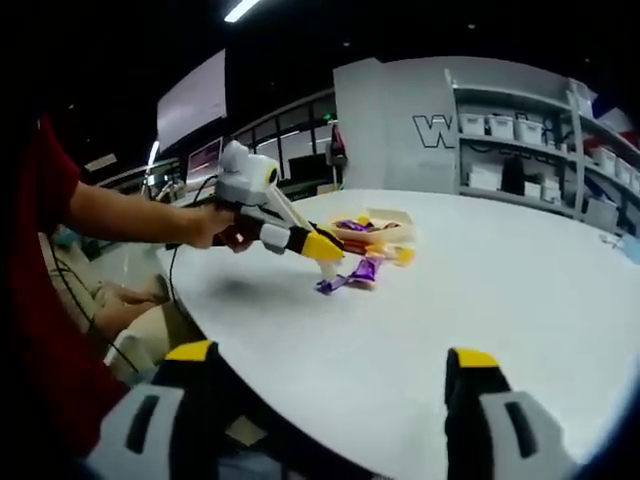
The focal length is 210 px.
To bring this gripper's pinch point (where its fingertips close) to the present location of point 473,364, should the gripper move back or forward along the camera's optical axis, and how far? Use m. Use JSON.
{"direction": "back", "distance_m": 0.059}

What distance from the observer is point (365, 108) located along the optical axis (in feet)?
7.631

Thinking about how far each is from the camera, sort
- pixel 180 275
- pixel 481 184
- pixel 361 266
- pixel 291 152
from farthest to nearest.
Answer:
pixel 291 152
pixel 481 184
pixel 180 275
pixel 361 266

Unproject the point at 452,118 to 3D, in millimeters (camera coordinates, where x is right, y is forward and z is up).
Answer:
(1529, 1883, 1621)

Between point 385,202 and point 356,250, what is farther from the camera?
point 385,202

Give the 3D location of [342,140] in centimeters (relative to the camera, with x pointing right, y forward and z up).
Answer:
(19.3, 263.3, 151.6)

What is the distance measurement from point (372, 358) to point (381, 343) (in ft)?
0.066

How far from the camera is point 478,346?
0.147 m

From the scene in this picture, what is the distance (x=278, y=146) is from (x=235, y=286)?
4293 mm

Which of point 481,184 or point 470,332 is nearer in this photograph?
point 470,332

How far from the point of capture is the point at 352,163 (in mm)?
2722

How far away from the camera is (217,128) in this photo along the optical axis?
68.1 cm

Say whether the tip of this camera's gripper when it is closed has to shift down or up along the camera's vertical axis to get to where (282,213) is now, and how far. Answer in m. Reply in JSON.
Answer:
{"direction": "up", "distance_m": 0.100}

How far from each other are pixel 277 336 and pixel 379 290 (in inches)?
5.45

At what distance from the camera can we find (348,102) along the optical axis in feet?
7.795

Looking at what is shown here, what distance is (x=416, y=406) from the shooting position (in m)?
0.111

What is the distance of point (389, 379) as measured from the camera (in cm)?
14.0

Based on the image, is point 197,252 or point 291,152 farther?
point 291,152

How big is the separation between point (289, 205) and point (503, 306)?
30.4 centimetres

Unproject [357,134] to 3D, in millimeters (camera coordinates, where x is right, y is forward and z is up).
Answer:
(392, 2526, 1563)

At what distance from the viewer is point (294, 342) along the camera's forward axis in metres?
0.190

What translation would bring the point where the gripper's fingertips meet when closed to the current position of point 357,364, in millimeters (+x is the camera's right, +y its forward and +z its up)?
(13, 32, -43)

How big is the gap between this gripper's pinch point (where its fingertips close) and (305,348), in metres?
0.074

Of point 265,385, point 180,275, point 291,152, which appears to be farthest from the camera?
point 291,152

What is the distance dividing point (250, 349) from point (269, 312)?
0.062 metres

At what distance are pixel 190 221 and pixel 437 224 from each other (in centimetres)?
54.5

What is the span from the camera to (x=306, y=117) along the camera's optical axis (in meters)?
3.347
